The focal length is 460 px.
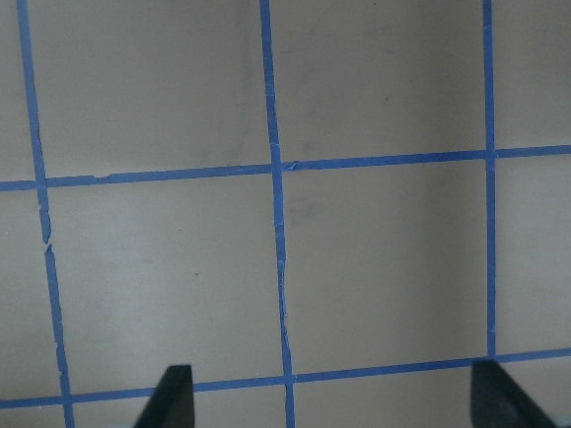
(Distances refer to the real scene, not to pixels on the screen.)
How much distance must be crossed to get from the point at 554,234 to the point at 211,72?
0.416 metres

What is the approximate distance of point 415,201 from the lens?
49.7 centimetres

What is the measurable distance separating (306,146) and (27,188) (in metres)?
0.290

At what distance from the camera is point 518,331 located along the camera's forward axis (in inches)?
20.58

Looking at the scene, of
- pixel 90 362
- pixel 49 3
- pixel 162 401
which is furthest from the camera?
pixel 90 362

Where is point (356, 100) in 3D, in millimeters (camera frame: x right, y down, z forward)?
(75, -120, 479)

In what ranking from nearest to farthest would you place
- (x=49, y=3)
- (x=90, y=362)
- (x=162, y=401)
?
1. (x=162, y=401)
2. (x=49, y=3)
3. (x=90, y=362)

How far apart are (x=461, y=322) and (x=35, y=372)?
0.471 metres

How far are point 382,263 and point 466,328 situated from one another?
0.416 feet

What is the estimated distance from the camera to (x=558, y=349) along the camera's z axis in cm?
52.9

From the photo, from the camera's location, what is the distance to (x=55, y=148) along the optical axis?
46.9cm

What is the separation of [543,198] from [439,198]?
12.0 cm

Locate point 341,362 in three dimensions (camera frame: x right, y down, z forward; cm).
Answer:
(6.3, 16.7, 51.6)

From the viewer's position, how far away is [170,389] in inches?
5.08

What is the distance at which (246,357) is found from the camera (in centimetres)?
51.0

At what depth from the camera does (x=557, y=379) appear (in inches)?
20.99

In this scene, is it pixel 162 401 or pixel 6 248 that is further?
pixel 6 248

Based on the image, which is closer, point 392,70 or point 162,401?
point 162,401

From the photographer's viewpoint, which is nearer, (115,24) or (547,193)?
(115,24)

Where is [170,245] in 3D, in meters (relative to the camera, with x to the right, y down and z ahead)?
(-0.122, 0.033, 0.489)

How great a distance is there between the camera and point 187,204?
1.588 feet

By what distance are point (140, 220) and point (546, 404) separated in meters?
0.514

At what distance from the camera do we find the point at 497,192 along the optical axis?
0.500 meters
